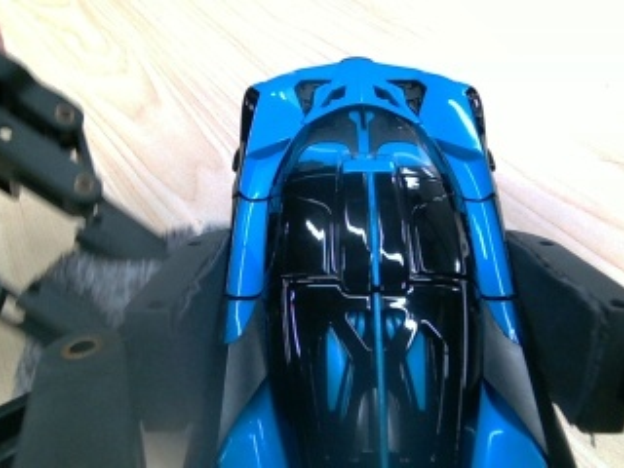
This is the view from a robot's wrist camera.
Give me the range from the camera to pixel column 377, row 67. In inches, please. 4.6 in
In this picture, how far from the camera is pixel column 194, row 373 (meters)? 0.068 m
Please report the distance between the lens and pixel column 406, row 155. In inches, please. 3.5 in
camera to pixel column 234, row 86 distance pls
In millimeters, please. 262 mm
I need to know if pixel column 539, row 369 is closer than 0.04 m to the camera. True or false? False
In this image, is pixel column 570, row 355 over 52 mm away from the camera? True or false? True
